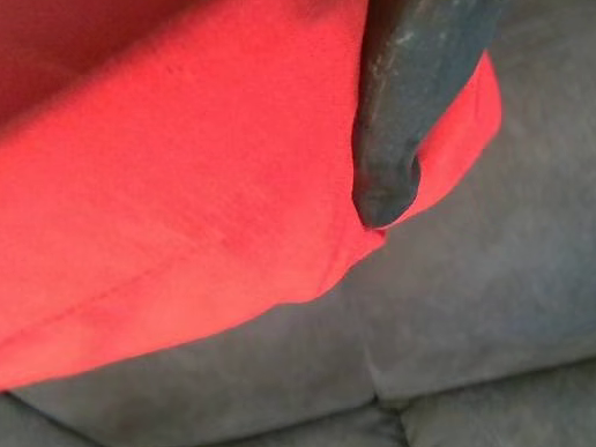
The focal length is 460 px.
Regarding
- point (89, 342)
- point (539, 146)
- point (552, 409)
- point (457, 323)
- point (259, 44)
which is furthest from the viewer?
point (552, 409)

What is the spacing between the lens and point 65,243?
0.208 ft

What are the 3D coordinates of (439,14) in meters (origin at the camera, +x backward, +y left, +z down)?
(-0.048, -0.015, -0.022)

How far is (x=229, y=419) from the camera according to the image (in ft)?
2.341

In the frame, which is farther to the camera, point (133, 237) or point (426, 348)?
point (426, 348)

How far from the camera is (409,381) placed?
0.704m

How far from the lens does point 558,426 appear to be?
67.6 cm

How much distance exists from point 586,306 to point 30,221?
2.132ft

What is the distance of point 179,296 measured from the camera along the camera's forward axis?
7.7cm

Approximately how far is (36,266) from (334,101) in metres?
0.049

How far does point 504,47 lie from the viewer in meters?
0.416

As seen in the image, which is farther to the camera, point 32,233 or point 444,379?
point 444,379

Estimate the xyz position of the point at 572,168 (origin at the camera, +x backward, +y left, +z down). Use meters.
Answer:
(-0.427, -0.254, -0.051)

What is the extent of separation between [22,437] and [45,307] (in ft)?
2.337

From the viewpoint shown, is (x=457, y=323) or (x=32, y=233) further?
(x=457, y=323)

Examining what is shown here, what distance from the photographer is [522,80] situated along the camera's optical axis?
0.406 metres

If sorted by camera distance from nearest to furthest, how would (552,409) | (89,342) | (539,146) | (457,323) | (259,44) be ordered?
1. (259,44)
2. (89,342)
3. (539,146)
4. (457,323)
5. (552,409)

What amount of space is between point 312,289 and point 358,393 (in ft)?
2.293

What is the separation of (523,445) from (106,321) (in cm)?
76.9

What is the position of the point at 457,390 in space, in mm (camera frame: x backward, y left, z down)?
(-734, -252, 264)

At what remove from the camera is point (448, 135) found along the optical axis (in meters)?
0.095

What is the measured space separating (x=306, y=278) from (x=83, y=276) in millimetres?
38

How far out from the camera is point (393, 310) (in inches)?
21.64
